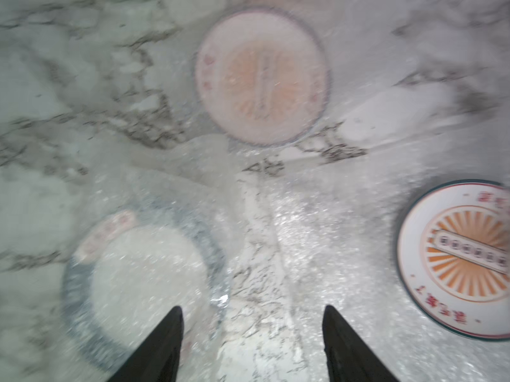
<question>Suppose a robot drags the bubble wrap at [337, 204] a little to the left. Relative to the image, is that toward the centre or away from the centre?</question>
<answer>Toward the centre.</answer>
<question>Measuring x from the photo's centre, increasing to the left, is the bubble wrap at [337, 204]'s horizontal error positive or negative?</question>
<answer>Negative.</answer>
